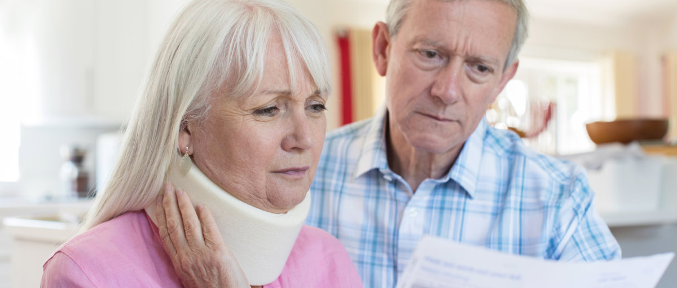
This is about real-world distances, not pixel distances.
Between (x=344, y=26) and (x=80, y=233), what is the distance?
17.9ft

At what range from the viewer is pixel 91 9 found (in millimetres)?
4035

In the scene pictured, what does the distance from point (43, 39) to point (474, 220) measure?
367cm

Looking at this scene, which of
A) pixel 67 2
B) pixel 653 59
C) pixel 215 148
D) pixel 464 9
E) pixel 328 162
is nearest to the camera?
pixel 215 148

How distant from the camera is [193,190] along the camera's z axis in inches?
34.4

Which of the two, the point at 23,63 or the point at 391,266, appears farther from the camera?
the point at 23,63

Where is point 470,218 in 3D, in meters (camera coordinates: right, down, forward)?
(0.33, 0.19, 1.36)

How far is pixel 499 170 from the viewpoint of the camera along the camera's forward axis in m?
1.42

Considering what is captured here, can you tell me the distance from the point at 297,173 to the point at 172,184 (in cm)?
21

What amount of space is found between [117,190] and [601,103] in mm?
8435

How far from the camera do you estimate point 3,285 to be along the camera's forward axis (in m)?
3.41

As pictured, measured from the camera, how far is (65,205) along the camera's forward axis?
11.2 feet

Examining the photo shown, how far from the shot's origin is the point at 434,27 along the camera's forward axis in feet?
4.19

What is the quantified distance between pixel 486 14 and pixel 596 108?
7796 millimetres

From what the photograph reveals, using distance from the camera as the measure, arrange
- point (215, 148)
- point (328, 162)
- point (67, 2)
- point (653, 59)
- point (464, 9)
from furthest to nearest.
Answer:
point (653, 59)
point (67, 2)
point (328, 162)
point (464, 9)
point (215, 148)

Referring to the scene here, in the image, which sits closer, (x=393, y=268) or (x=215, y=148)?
(x=215, y=148)

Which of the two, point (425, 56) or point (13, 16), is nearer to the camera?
point (425, 56)

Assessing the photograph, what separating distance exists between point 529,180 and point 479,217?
16 centimetres

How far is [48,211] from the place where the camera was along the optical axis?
3441mm

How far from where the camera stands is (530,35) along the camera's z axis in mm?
7418

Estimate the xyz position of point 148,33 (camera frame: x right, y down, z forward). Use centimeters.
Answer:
(-149, -87, 427)

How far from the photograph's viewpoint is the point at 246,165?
2.85ft

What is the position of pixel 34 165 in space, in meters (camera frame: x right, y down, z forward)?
(-2.43, 0.17, 4.34)
